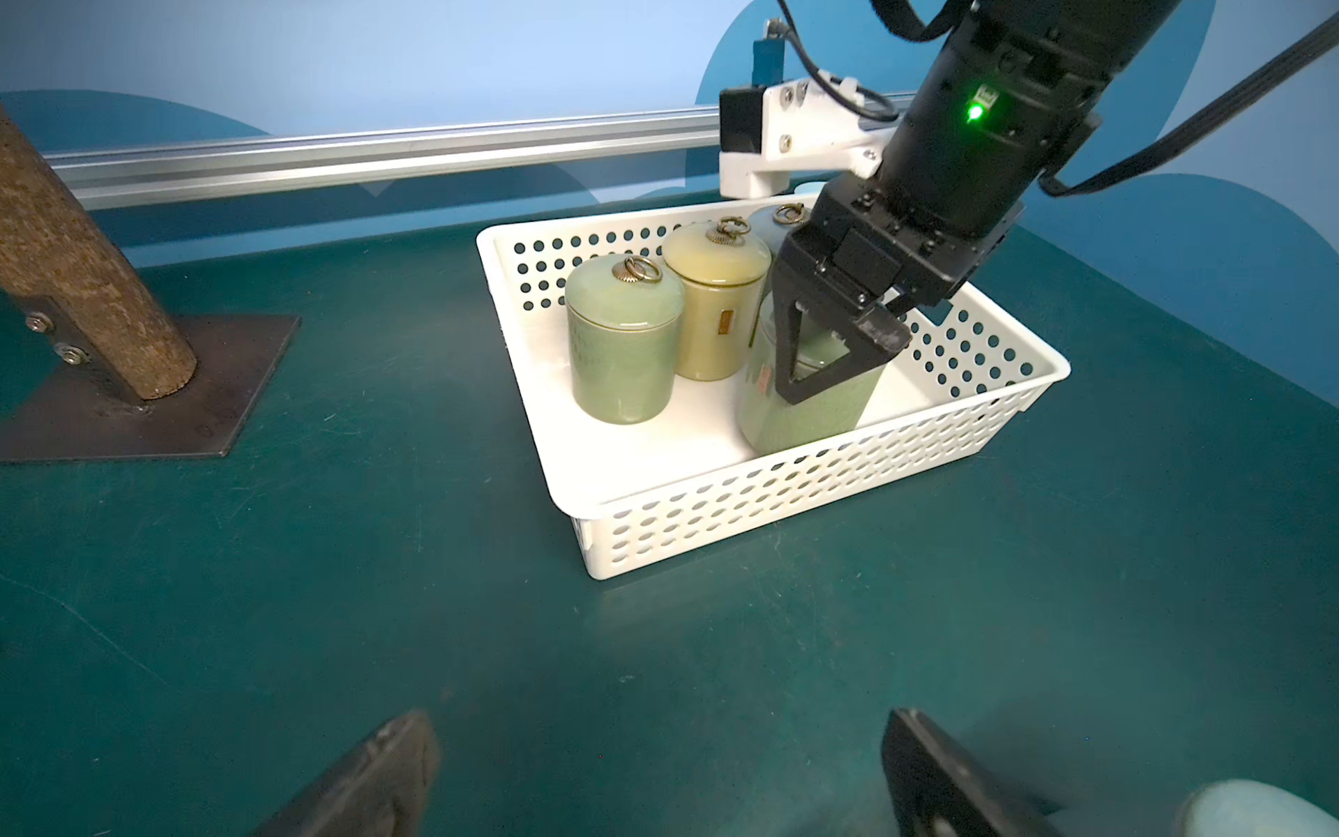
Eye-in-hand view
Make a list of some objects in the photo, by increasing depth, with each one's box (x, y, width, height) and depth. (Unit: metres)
white plastic basket: [477, 195, 593, 385], 0.316 m
silver metal rail: [46, 107, 672, 102], 0.363 m

